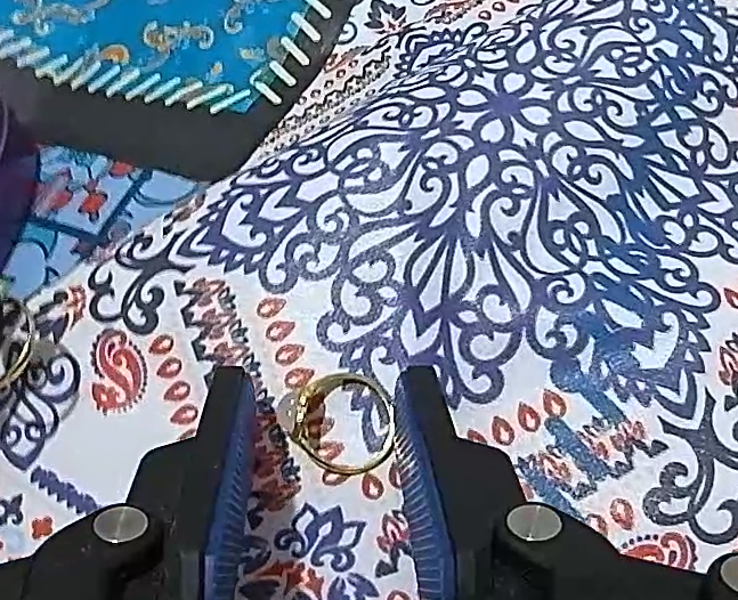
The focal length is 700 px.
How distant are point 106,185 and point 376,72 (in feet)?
0.31

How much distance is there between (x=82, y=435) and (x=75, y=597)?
0.237ft

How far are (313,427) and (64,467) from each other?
0.170ft

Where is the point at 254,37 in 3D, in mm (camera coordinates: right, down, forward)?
(-40, -93, 236)

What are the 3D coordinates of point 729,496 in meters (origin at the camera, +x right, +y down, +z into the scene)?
(0.062, 0.035, 0.107)

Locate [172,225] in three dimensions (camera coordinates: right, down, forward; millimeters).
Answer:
(-44, -16, 153)

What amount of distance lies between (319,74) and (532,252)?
4.88 inches

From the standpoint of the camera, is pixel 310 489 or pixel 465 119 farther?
pixel 465 119

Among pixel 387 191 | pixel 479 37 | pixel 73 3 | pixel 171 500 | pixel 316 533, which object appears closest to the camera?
pixel 171 500

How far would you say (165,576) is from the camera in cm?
7.4

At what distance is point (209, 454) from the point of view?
3.75 inches

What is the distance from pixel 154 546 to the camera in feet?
0.25

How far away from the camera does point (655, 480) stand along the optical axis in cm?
11.1

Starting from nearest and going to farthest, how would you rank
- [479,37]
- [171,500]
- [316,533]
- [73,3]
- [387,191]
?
1. [171,500]
2. [316,533]
3. [387,191]
4. [479,37]
5. [73,3]

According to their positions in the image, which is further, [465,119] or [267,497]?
[465,119]

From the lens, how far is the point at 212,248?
0.478 ft

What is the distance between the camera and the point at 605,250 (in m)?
0.13

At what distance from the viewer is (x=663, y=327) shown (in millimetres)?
122

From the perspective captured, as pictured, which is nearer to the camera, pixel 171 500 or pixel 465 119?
pixel 171 500

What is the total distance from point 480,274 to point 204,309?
55 millimetres

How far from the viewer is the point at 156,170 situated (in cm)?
21.4

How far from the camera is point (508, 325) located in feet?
0.42

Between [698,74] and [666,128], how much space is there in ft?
0.06
